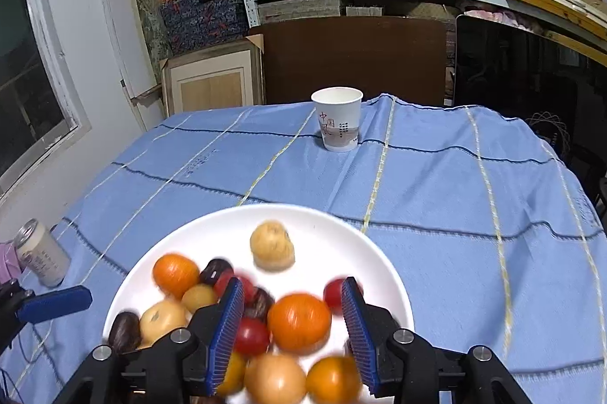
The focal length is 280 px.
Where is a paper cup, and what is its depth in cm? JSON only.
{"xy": [337, 104], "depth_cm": 33.9}
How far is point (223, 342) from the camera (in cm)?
8.3
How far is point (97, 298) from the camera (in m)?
0.258
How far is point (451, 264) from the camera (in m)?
0.231
